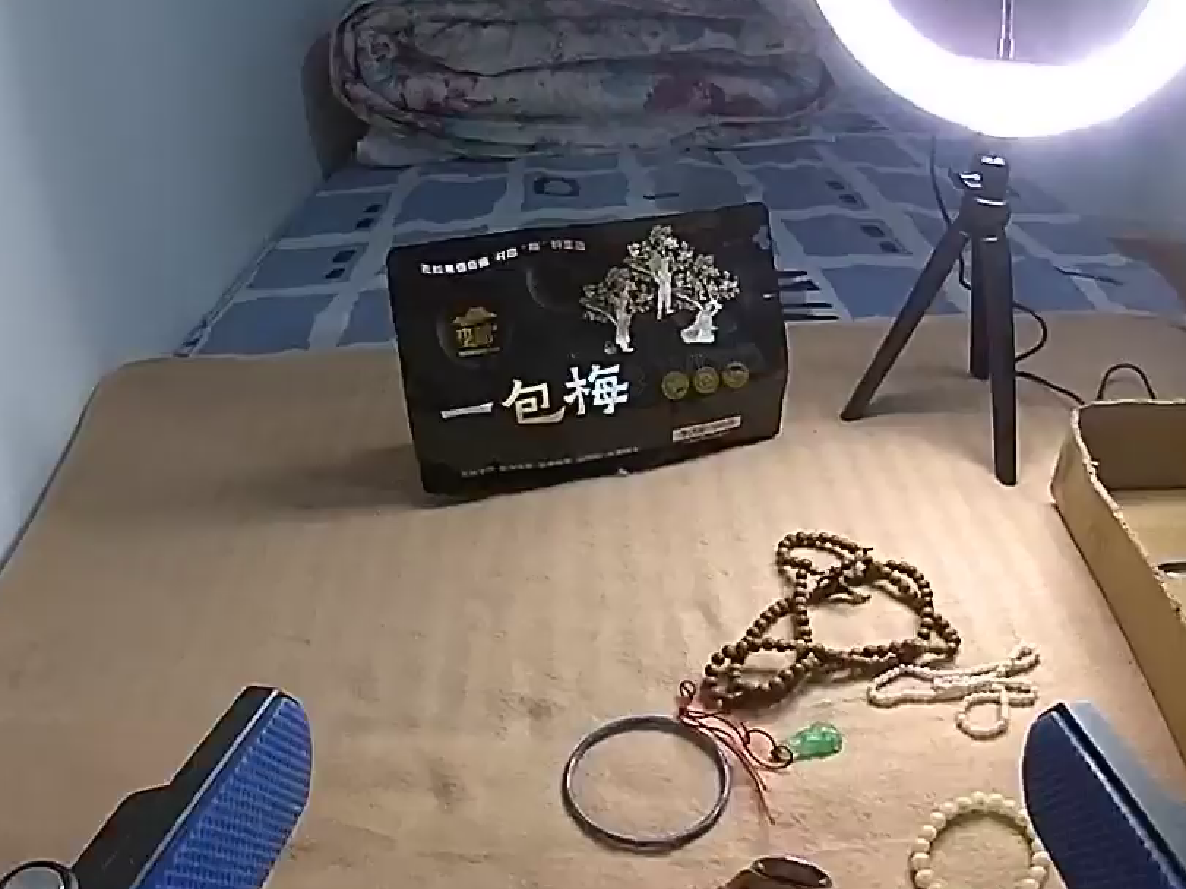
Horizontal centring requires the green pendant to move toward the left.
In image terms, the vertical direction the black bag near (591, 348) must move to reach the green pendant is down.
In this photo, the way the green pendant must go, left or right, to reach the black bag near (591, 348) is left.
